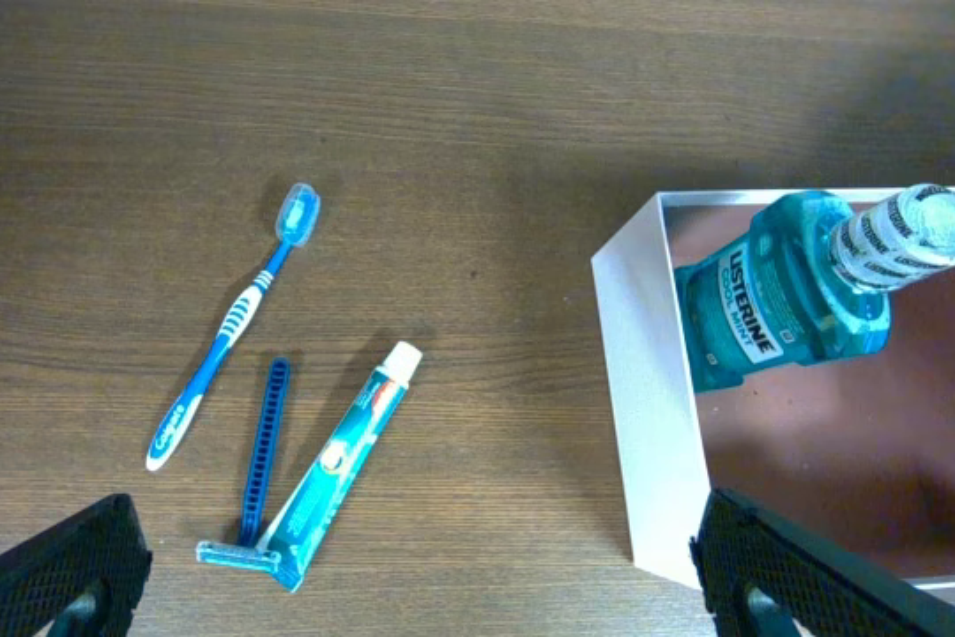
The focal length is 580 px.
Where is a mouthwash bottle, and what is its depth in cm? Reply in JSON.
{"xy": [784, 298], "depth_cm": 24.7}
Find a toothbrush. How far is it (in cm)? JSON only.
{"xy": [301, 204], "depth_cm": 34.7}
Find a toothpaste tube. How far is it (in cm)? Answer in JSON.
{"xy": [292, 538], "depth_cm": 30.5}
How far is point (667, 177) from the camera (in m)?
0.40
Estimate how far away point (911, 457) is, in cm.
35.5
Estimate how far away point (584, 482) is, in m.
0.34
